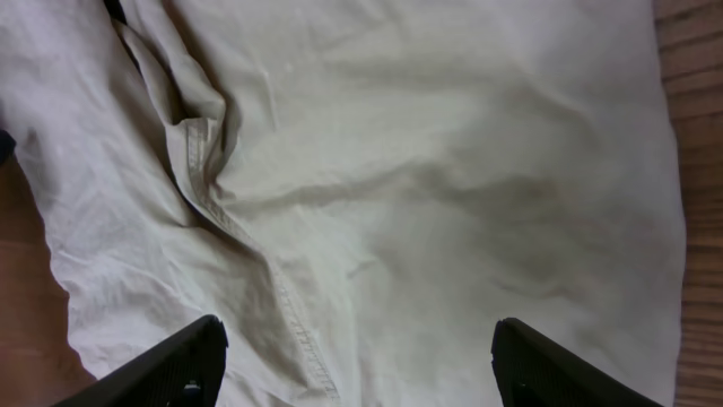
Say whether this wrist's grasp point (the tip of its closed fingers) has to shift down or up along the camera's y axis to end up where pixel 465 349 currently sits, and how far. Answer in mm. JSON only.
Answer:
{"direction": "down", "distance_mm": 56}

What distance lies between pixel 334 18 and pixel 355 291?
165 millimetres

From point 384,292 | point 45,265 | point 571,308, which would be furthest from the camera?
point 45,265

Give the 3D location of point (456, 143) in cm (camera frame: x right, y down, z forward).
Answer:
(5.2, -3.1, 19.3)

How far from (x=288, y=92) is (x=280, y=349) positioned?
0.606ft

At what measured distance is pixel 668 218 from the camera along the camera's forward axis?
0.163 meters

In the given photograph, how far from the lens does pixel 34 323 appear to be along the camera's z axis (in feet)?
1.587

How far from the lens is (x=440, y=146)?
0.197 m

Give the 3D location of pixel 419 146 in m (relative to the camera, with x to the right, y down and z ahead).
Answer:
(0.034, -0.031, 0.202)

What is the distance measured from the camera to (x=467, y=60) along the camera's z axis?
0.590 feet

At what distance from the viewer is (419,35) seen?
0.186 meters

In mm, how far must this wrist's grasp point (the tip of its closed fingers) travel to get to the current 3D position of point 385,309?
147

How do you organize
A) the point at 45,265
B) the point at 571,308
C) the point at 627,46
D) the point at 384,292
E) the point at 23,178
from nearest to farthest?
the point at 627,46, the point at 571,308, the point at 384,292, the point at 23,178, the point at 45,265

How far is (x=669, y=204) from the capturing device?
161 mm

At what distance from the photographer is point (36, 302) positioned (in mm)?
463

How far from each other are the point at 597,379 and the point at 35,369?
71.9 centimetres

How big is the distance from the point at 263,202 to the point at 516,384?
0.652 feet

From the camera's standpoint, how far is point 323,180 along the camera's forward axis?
233 mm

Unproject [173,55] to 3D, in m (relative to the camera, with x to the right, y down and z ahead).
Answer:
(-0.126, -0.099, 0.248)

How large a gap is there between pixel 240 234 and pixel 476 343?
0.170 meters

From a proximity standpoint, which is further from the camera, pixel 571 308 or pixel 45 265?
pixel 45 265

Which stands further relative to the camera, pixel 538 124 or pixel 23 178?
pixel 23 178

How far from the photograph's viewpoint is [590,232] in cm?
17.8

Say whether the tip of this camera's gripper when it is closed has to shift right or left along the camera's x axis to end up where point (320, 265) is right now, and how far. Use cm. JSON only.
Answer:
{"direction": "left", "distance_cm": 2.5}

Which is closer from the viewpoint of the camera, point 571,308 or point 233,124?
point 571,308

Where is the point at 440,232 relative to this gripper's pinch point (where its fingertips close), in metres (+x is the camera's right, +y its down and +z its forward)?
(0.047, -0.017, 0.116)

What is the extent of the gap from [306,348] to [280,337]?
21mm
